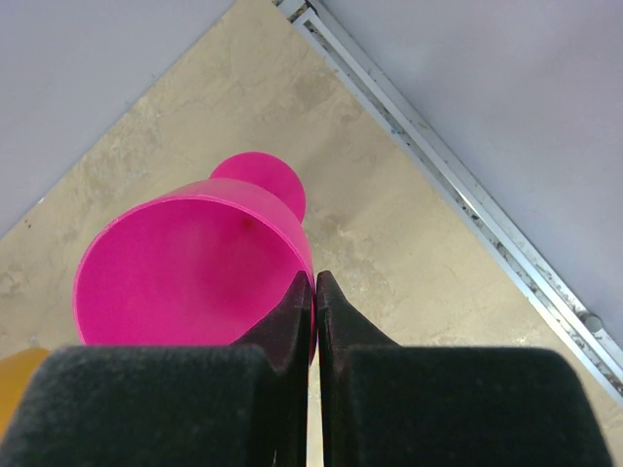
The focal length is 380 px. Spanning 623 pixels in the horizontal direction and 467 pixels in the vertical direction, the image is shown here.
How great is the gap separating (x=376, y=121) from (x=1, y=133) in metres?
0.408

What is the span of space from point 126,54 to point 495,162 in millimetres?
426

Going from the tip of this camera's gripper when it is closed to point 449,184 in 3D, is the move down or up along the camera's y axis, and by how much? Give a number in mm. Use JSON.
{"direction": "up", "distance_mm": 78}

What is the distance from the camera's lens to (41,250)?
1.724 ft

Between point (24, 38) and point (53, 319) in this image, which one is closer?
point (24, 38)

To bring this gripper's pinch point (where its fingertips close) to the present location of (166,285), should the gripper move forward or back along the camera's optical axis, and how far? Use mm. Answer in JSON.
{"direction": "forward", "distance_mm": 19}

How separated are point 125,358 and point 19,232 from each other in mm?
639

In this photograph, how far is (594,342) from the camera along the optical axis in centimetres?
42.2

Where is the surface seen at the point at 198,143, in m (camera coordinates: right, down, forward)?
(-0.151, -0.120, 0.479)

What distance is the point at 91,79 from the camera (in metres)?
0.422

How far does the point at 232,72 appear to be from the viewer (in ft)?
1.538

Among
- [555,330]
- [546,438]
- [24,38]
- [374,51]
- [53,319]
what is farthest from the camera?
[53,319]

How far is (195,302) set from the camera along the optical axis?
6.93 inches

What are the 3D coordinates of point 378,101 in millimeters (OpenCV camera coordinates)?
(71, -161, 447)

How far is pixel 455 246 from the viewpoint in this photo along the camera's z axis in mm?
424

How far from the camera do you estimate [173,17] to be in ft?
1.394

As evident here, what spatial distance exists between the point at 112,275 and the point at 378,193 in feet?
1.105

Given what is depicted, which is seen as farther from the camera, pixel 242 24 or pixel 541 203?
pixel 242 24

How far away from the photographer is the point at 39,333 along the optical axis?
1.735 feet

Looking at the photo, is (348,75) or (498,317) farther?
(348,75)

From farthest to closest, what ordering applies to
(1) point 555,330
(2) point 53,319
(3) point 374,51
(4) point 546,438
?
(2) point 53,319 > (3) point 374,51 > (1) point 555,330 > (4) point 546,438

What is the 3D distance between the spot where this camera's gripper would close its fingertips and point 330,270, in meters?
0.302

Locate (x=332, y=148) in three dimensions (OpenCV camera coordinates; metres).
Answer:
(0.017, -0.106, 0.448)

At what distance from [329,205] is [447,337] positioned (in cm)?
20.0

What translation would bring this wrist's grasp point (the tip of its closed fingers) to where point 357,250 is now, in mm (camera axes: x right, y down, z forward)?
(47, -2, 295)

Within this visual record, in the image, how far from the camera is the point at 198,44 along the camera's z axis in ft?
1.562

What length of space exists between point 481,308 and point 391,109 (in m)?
0.249
